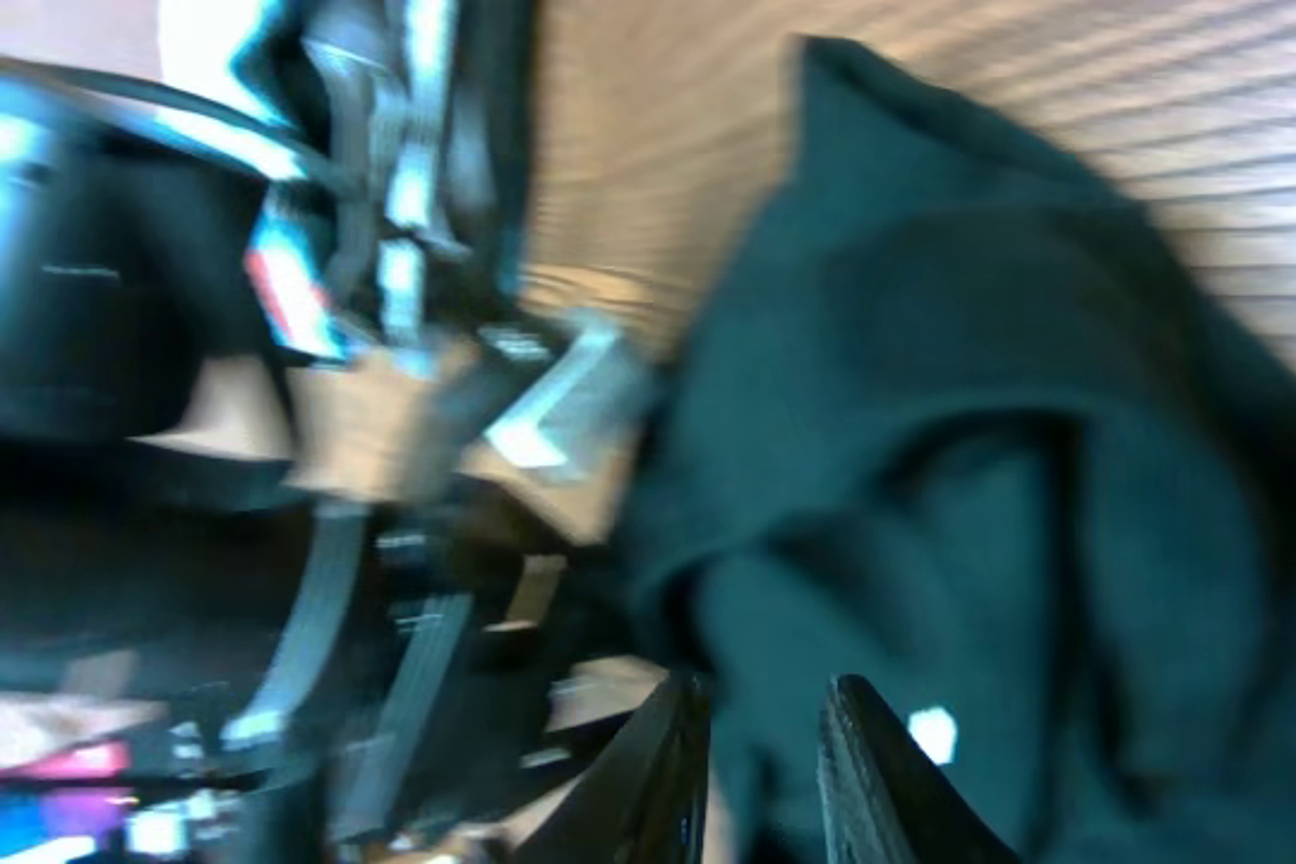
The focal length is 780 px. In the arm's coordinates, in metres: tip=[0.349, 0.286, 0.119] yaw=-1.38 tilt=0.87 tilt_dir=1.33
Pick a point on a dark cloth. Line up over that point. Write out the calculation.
Dark cloth: at (1004, 495)
Spot straight below the gripper: (1081, 579)
Gap right in the image ≈ -0.014 m
Gap up in the image ≈ 0.015 m
Image right, in the arm's axes = (cos(yaw), sin(yaw)) = (cos(-1.38), sin(-1.38)) = (0.190, -0.982)
Image up, in the arm's axes = (-sin(yaw), cos(yaw)) = (0.982, 0.190)
Move = gap right · image right + gap up · image up = -0.014 · (0.190, -0.982) + 0.015 · (0.982, 0.190) = (0.012, 0.017) m
New position = tip + move = (0.349, 0.286) + (0.012, 0.017) = (0.361, 0.303) m
Length of the move = √(0.012² + 0.017²) = 0.021 m
Lined up before moving (within 0.02 m)? 0.021 ≥ 0.02, so no
